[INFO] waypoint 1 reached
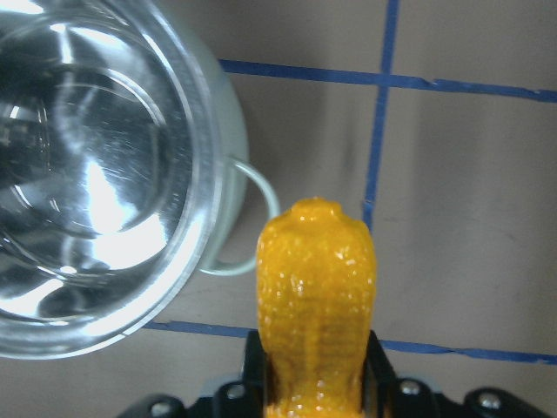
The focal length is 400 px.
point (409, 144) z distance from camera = 339 millimetres.
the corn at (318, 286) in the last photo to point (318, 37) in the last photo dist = 256 millimetres.
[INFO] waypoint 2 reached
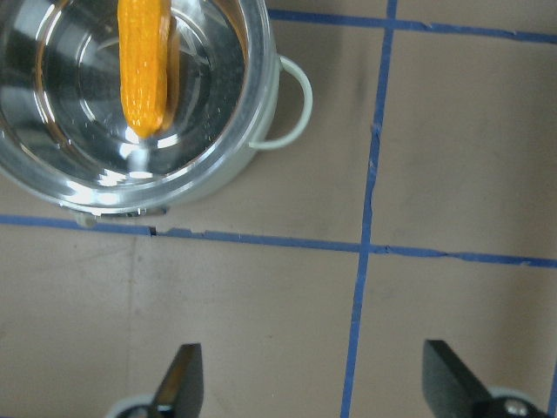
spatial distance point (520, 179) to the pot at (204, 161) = 339 millimetres.
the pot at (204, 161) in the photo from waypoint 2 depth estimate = 296 millimetres.
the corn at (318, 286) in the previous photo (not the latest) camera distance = 135 millimetres.
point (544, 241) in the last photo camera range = 438 millimetres.
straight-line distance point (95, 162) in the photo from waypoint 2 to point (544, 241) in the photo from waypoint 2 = 465 millimetres.
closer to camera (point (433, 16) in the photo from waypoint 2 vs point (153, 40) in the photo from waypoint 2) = Point (153, 40) in the photo from waypoint 2.
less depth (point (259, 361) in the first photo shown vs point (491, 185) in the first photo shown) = Point (259, 361) in the first photo shown.
